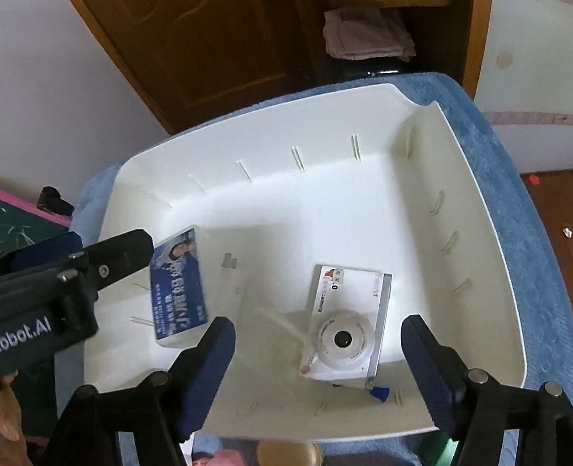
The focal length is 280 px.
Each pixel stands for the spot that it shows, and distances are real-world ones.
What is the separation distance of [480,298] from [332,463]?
0.17 meters

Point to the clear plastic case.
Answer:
(347, 327)

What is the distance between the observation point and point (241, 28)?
93.2cm

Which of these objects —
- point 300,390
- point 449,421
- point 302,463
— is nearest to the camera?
point 449,421

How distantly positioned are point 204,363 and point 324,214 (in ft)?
0.66

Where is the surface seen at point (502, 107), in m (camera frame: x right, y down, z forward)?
(0.598, -0.373, 0.570)

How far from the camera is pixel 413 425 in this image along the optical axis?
0.11 m

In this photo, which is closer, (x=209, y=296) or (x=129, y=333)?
(x=209, y=296)

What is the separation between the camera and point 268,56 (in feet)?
3.51

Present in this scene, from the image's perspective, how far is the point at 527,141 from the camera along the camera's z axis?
66.9 cm

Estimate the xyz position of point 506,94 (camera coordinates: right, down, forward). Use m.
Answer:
(0.584, -0.395, 0.525)

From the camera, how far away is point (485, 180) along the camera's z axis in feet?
0.73

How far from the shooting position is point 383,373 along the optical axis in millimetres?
186

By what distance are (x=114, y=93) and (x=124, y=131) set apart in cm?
19.4

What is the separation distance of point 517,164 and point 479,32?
0.65 m

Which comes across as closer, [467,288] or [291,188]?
[467,288]

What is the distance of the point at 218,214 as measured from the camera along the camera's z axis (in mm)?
299

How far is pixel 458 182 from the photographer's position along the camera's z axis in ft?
0.55
